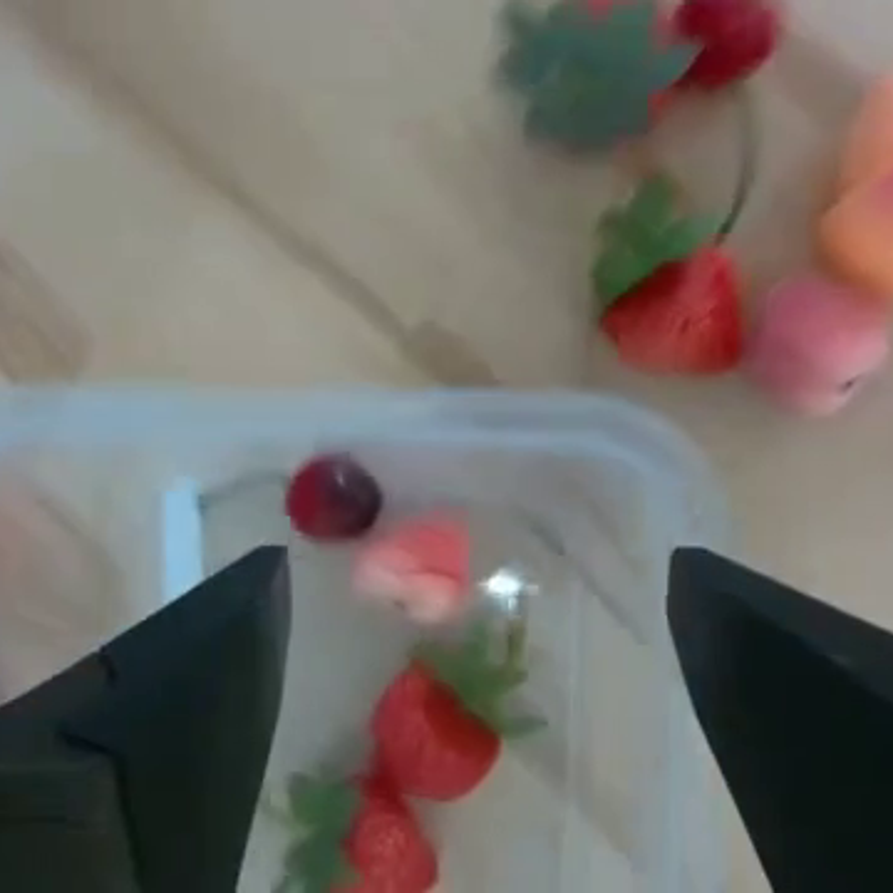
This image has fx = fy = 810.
What translation, sideways and vertical only, points the jaws at the berries?

Left 10 mm / down 85 mm

Depth reading at the berries?

211 mm

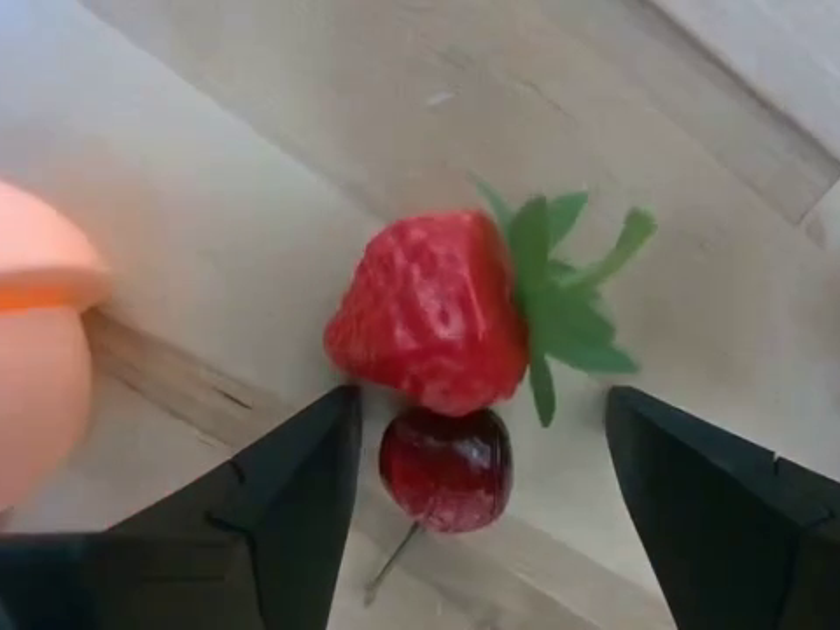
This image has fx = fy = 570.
What translation, sideways and vertical only, points the jaws at the dark cherry?

Left 10 mm / down 5 mm

Depth reading at the dark cherry?

101 mm

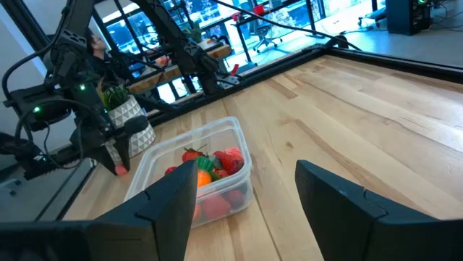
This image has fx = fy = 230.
What translation, sideways and vertical only, points the jaws at the tupperware @ <226, 198>?

Left 16 mm / down 128 mm

Depth reading at the tupperware @ <226, 198>?

297 mm

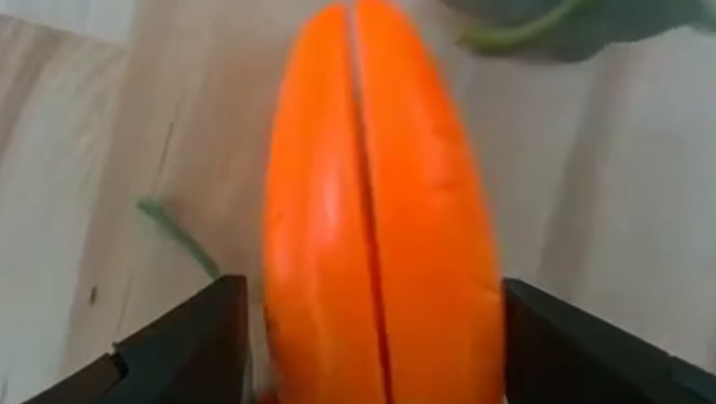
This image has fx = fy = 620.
Depth reading at the orange carrot @ <377, 228>?

84 mm

